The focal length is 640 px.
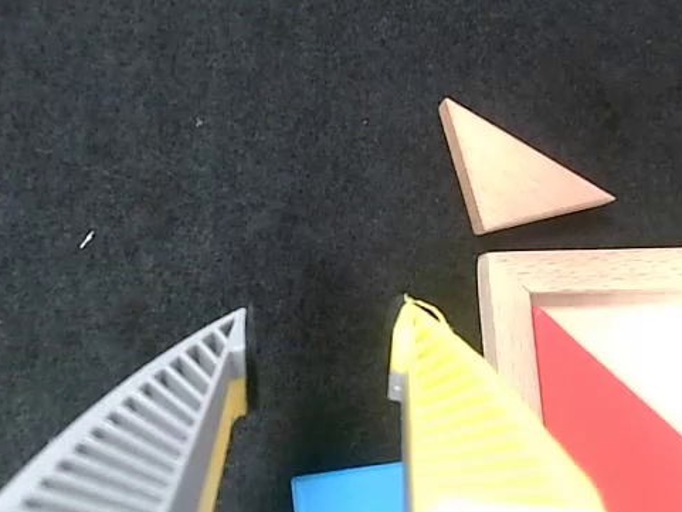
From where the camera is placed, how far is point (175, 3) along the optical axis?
164 millimetres

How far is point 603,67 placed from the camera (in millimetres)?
177

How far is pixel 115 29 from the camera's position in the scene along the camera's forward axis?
0.160 meters

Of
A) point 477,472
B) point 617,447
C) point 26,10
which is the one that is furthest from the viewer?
point 26,10

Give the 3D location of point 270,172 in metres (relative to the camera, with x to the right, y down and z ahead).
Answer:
(-0.018, -0.021, 0.160)

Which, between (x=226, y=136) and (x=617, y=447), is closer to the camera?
(x=617, y=447)

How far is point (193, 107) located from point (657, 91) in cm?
12.2

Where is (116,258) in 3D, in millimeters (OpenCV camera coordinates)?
(-54, 1, 151)

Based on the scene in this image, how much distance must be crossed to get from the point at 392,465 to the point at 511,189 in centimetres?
7.0

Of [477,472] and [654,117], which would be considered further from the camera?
[654,117]

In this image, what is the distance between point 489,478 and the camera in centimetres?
9.2

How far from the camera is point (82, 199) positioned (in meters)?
0.152

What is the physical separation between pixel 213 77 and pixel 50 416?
0.297 feet

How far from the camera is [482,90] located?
0.563 feet

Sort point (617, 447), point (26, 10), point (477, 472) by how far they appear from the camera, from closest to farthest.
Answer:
point (477, 472) → point (617, 447) → point (26, 10)

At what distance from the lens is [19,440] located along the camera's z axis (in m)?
0.141

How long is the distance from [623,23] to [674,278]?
7.0 centimetres

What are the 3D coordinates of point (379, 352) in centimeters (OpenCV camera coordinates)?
(0.9, 2.3, 15.6)

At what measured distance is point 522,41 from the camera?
0.176 meters

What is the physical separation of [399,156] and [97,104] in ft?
0.254

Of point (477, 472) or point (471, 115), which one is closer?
point (477, 472)

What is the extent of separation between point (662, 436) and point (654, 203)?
64mm

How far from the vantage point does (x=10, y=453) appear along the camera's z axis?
14.1cm
